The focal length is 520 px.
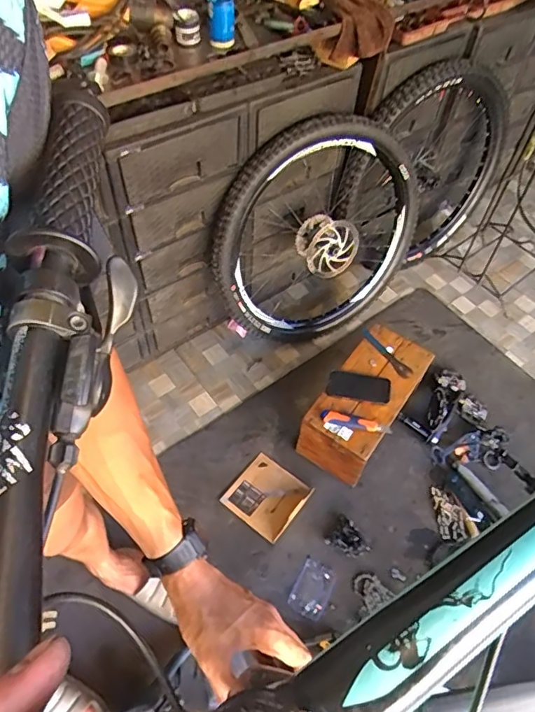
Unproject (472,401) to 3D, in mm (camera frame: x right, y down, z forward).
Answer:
(663, 148, 1682)

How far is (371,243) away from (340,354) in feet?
1.390

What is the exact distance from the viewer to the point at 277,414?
1.654m

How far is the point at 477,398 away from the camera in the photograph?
1.695 metres

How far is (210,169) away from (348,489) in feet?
3.169

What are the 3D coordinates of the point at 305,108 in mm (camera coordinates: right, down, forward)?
(94, -609, 1279)

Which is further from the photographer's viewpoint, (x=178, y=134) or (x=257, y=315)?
(x=257, y=315)

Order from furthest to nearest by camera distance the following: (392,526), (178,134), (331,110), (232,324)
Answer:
(232,324), (392,526), (331,110), (178,134)

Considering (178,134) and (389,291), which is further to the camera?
(389,291)

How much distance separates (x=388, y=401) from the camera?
1.417m

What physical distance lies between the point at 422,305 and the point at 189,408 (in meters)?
0.958

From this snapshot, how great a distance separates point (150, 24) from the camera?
1.057m

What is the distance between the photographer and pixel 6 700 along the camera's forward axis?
15.3cm

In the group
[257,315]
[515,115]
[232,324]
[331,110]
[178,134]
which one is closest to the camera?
[178,134]

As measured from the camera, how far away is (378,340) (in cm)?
154.2

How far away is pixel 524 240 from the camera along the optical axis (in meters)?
2.190

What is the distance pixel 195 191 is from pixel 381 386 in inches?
27.97

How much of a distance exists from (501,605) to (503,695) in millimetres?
279

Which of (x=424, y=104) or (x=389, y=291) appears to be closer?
(x=424, y=104)

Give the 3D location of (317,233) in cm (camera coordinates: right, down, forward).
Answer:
(15.2, -37.2, 158.3)

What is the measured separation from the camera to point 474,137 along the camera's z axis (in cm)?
184.3

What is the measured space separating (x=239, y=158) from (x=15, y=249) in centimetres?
113.4

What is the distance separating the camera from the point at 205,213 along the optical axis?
4.576ft
